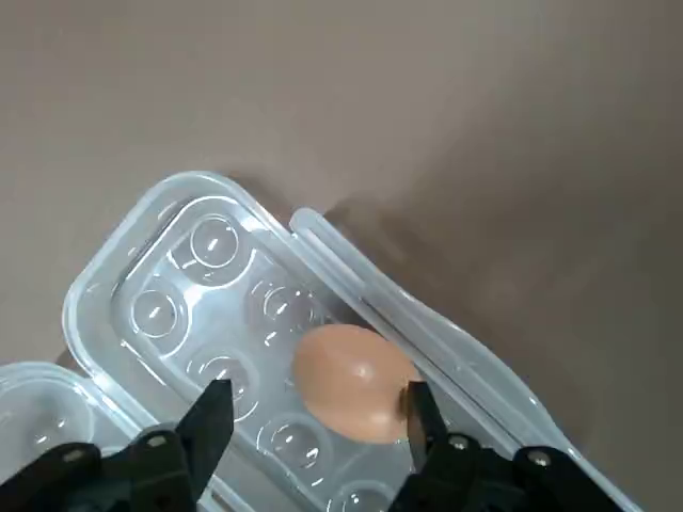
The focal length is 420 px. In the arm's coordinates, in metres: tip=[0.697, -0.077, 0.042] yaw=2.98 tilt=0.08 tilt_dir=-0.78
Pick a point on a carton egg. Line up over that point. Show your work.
Carton egg: pixel (352, 383)
Spot straight below the gripper: (324, 387)
Error right in the picture: about 0.012 m
Error up in the picture: about 0.003 m
Picture right, in the arm's axes = (cos(yaw), sin(yaw)) = (cos(2.98), sin(2.98)) = (-0.987, 0.161)
Picture up, in the arm's axes = (-sin(yaw), cos(yaw)) = (-0.161, -0.987)
Move = error right * picture right + error up * picture up = 0.012 * (-0.987, 0.161) + 0.003 * (-0.161, -0.987) = (-0.012, -0.001) m
Goal = tip + move = (0.697, -0.077) + (-0.012, -0.001) = (0.685, -0.078) m
Distance to move = sqrt((-0.012)^2 + (-0.001)^2) = 0.012 m
Already lined up (within 0.02 m)? 0.012 < 0.02, so yes
